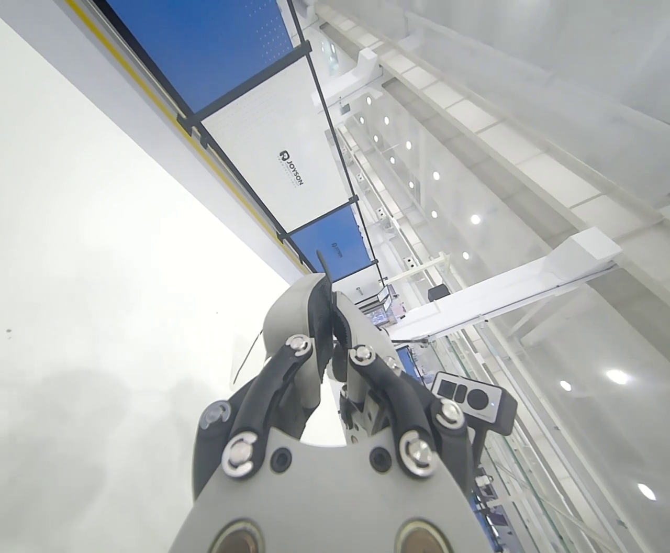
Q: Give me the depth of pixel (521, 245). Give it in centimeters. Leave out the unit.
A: 361.7
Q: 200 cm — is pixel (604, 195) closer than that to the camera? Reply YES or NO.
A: NO
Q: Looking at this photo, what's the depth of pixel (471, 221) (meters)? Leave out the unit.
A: 4.237
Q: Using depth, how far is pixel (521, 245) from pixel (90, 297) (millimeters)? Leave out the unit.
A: 4720
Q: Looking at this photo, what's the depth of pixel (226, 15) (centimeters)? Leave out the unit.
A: 128.5
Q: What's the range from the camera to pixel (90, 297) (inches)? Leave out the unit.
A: 7.7
